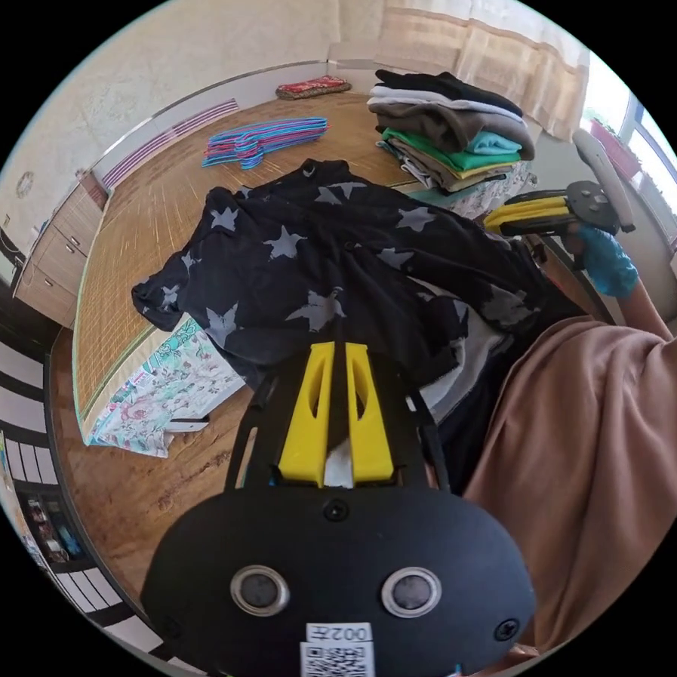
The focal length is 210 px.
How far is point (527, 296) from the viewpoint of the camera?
286 mm

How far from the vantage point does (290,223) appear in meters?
0.527

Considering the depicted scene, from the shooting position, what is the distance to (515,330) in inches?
10.89

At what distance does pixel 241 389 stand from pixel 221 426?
278 mm

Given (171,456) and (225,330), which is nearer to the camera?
(225,330)

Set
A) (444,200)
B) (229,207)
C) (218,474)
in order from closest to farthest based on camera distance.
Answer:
(229,207) → (444,200) → (218,474)

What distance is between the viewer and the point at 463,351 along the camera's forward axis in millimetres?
273

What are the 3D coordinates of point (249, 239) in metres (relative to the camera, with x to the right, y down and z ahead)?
(-0.243, -0.270, 0.517)

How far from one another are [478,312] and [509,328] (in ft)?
0.217

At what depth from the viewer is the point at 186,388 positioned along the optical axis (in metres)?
0.660

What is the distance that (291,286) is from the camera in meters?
0.455

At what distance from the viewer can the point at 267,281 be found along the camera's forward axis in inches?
18.49

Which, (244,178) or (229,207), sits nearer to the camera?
(229,207)

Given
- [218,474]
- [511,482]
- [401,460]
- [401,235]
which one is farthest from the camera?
[218,474]

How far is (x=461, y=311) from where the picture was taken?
30.6 centimetres

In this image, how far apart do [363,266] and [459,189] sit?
61.7cm

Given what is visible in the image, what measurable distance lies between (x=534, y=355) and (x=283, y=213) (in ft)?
2.156

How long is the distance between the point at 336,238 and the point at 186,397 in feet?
2.552

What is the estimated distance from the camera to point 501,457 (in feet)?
0.617

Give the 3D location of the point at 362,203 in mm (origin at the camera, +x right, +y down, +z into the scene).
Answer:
(67, -386, 536)

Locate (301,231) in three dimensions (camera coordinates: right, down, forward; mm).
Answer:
(-99, -285, 521)

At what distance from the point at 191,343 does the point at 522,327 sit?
77.1cm

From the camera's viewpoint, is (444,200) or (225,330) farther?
(444,200)
